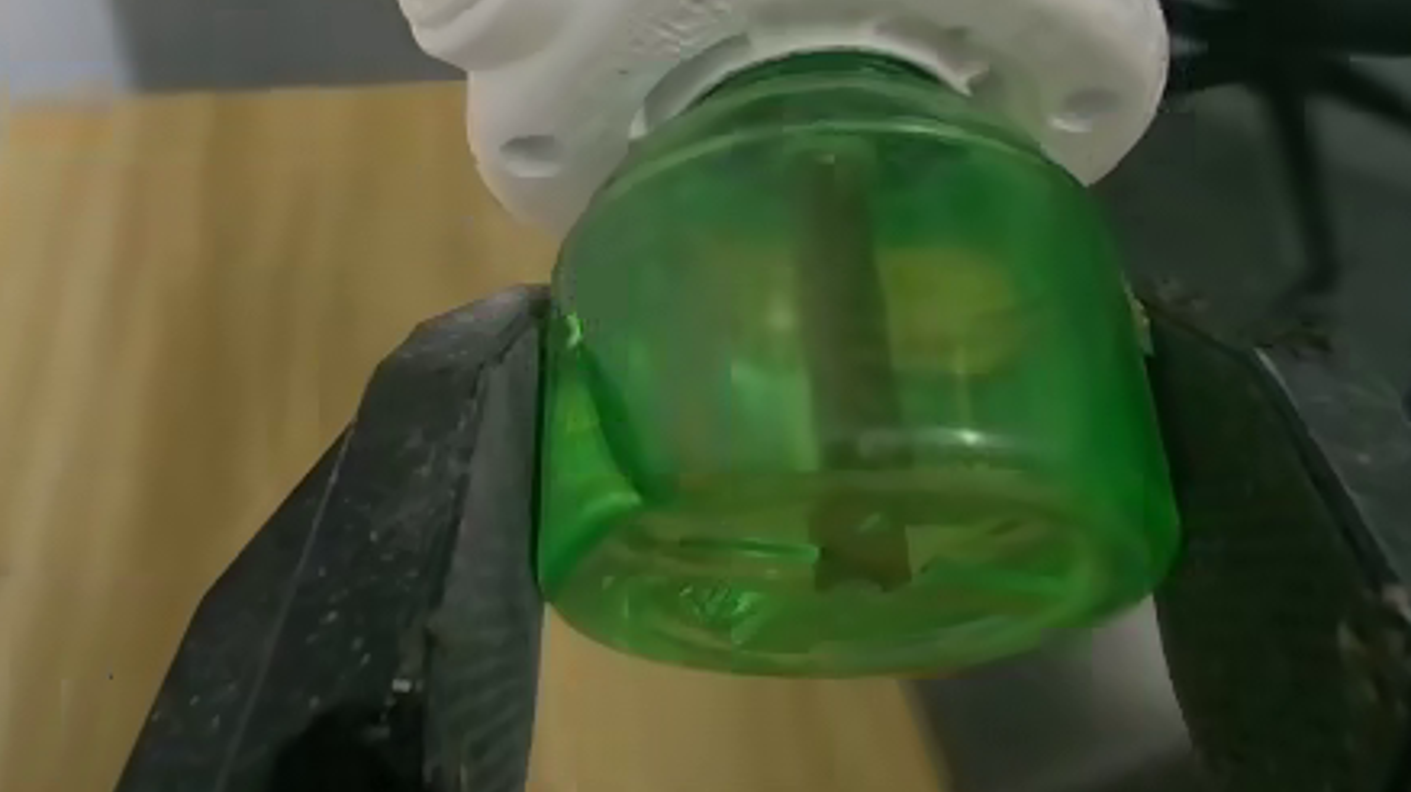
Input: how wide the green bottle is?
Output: Roughly 3.9 centimetres.
